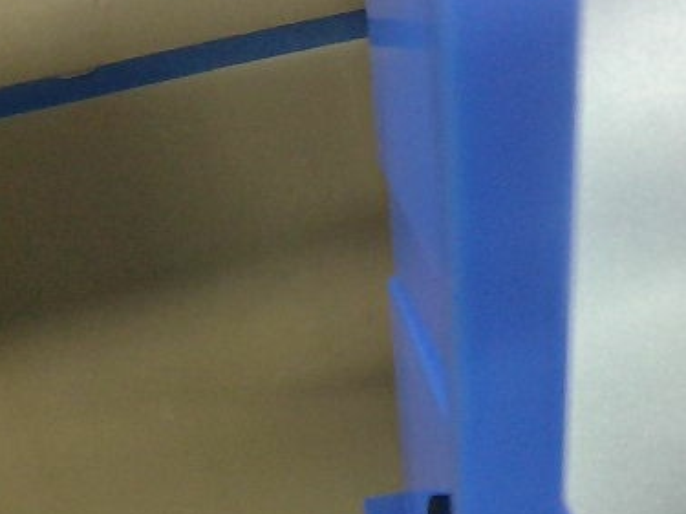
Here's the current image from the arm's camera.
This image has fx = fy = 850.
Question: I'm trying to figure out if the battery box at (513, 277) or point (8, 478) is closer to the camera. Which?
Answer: the battery box at (513, 277)

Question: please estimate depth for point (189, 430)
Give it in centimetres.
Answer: approx. 34.2 cm

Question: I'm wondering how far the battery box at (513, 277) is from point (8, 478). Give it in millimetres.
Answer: approx. 311 mm

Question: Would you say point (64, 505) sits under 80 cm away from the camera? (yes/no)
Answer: yes

